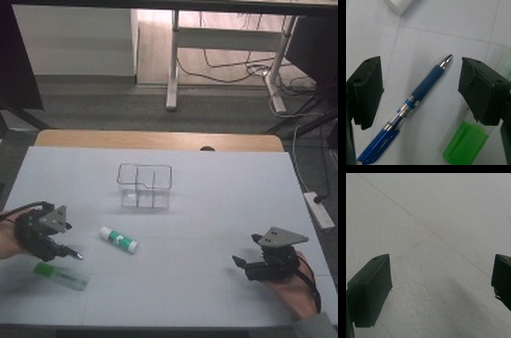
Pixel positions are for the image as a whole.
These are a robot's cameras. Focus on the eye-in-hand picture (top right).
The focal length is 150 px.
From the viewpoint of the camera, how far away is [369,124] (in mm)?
83

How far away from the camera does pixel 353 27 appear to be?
0.157m

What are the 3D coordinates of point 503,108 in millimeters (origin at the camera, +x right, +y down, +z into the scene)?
(40, 14, 85)

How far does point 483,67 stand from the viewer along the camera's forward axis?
0.096 metres

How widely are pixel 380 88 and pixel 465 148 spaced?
91 millimetres

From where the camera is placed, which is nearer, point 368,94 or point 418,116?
point 368,94

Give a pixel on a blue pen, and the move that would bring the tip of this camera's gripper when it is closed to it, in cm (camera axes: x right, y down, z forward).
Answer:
(422,90), offset (0.1, 1.2, 3.6)

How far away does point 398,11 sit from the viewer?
0.143 metres

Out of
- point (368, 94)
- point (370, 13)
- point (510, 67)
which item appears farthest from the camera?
point (370, 13)

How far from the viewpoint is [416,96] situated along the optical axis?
14.3 cm

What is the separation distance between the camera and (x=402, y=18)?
0.511 feet

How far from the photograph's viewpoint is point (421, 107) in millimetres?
150

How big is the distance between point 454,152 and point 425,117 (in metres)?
0.041

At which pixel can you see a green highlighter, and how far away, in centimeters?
[475,132], 13.5 centimeters

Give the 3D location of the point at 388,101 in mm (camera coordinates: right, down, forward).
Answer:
(-41, 20, 151)

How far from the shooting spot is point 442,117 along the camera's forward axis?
150mm

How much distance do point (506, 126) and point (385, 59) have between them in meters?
0.122

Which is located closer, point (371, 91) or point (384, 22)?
point (371, 91)
